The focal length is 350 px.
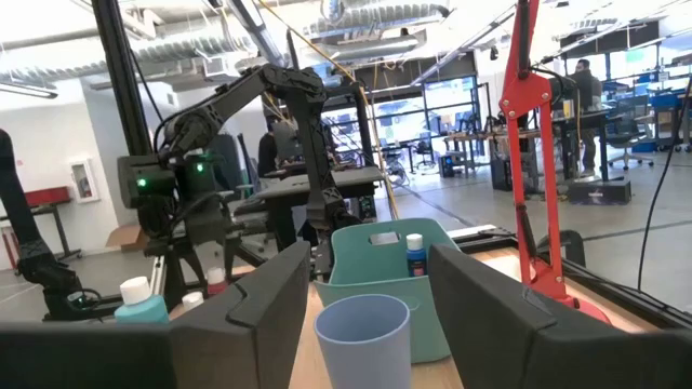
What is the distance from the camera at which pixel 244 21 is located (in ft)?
10.871

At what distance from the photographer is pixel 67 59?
4162 mm

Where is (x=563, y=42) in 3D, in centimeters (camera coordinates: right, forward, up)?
(320.2, 503.6, 224.2)

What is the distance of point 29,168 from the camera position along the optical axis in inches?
184.46

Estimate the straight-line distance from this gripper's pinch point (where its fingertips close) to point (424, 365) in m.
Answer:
0.358

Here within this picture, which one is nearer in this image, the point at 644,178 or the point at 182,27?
the point at 182,27

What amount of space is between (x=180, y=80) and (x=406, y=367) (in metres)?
5.914

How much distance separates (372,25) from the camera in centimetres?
432.5

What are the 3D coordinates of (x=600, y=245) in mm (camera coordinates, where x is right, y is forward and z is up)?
(2009, 2709, -381)

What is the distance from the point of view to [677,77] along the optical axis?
467.5 cm

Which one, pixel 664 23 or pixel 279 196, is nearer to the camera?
pixel 279 196

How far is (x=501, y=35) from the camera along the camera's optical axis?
5382 mm

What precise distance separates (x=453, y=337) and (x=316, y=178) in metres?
0.639

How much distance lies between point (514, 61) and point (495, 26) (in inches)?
222.63

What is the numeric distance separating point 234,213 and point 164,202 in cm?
81.5

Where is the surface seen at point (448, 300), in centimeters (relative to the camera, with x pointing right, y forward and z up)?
(2.7, 9.0, -2.7)

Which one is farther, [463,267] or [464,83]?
[464,83]

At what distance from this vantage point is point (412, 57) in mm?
5462

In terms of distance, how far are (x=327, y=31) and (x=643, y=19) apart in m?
4.395

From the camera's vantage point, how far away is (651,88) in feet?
15.756

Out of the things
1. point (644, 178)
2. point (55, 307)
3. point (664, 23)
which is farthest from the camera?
point (664, 23)

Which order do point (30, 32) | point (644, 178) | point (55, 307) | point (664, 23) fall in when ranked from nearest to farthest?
point (55, 307) < point (30, 32) < point (644, 178) < point (664, 23)

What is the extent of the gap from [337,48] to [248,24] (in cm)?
192.3

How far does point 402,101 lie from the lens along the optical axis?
18.436 ft

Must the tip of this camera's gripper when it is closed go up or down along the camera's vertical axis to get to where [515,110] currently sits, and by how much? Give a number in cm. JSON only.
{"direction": "up", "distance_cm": 11.5}

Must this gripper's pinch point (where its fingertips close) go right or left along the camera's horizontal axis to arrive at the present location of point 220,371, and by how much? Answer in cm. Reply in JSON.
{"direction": "left", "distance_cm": 2.6}

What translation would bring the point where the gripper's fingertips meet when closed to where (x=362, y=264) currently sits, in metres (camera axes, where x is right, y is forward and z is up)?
(0.024, 0.524, -0.103)
